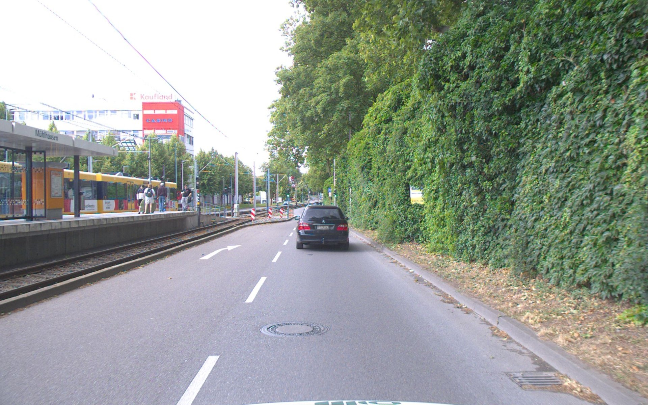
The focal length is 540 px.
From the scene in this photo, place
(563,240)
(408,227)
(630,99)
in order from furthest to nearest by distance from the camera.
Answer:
(408,227)
(563,240)
(630,99)

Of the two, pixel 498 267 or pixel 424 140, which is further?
pixel 424 140

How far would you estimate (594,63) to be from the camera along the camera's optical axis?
6.91 m

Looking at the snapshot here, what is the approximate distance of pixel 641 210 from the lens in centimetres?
528

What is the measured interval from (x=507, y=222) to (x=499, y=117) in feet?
5.92

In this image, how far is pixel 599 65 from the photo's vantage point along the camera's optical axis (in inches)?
271

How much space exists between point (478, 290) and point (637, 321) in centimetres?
316

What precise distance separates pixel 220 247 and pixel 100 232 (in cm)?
508

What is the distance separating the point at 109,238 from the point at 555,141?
18.2 metres

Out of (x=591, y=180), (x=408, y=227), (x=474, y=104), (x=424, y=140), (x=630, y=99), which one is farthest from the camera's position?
(x=408, y=227)

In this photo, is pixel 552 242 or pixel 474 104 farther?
pixel 474 104

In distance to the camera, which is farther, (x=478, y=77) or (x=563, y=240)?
(x=478, y=77)

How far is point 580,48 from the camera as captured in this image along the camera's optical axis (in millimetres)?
7351

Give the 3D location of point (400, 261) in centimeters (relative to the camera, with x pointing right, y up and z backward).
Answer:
(195, -163, -1499)

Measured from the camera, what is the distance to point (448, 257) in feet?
43.6

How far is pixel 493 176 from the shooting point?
10837 mm

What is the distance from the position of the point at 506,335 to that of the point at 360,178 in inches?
822

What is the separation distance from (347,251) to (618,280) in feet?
41.5

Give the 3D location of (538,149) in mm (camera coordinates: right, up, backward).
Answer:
(3307, 755, -8630)

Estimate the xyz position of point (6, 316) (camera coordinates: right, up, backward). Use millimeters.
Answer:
(-4341, -1497, -7331)

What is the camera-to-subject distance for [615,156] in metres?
6.66

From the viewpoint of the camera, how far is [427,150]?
1446cm

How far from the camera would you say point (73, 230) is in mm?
16880
